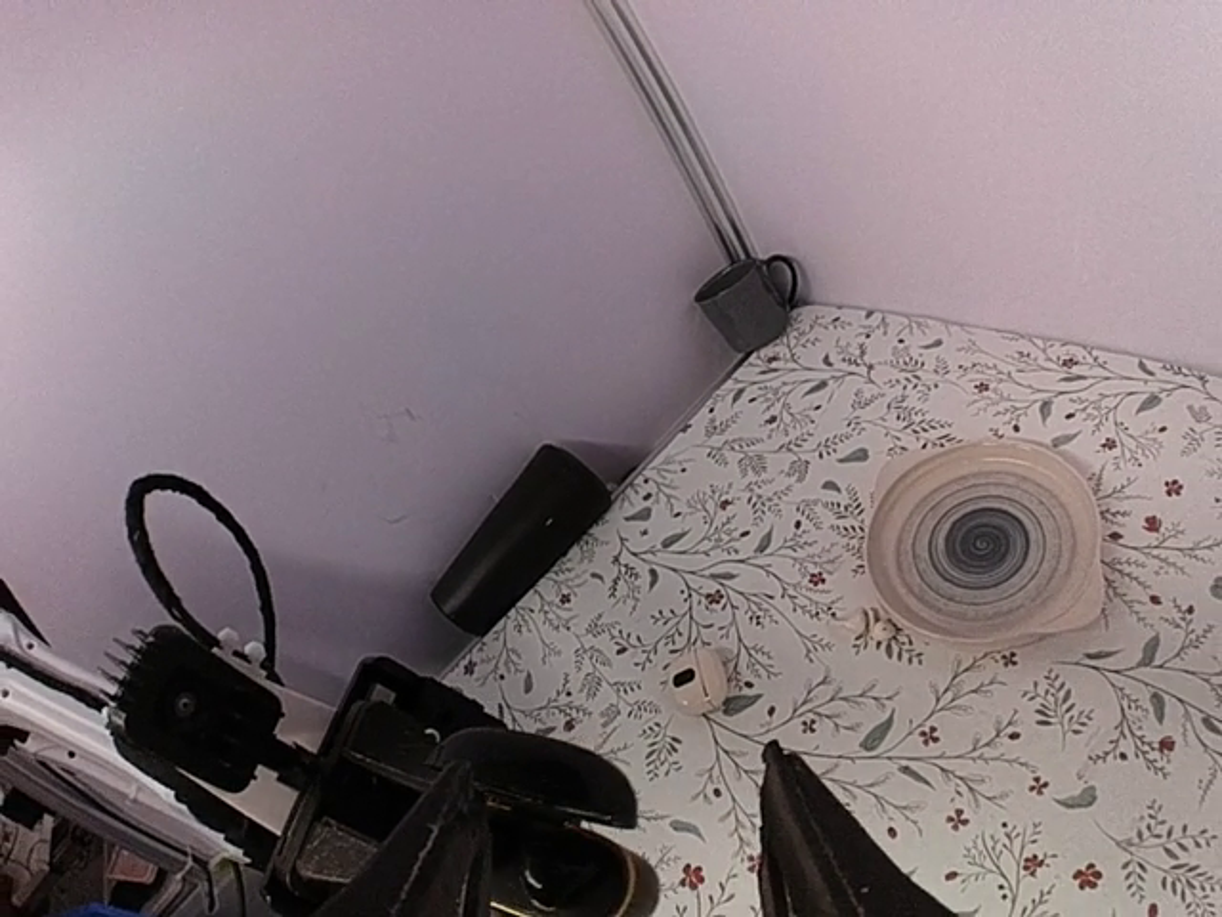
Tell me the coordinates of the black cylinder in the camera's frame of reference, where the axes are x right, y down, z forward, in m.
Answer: (-0.056, 0.044, 0.662)
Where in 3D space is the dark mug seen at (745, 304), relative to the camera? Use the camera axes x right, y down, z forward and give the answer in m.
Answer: (0.156, -0.177, 0.747)
